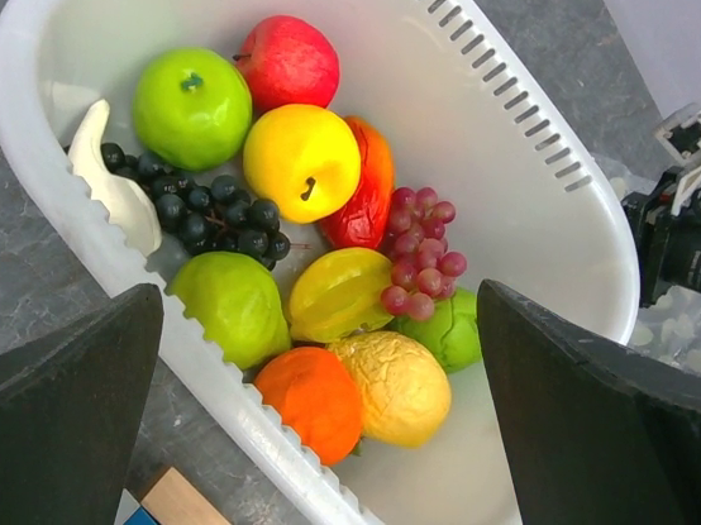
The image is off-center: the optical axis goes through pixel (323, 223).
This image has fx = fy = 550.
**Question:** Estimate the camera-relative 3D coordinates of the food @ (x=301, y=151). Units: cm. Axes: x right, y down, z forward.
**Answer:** -1.4, -4.4, 33.6

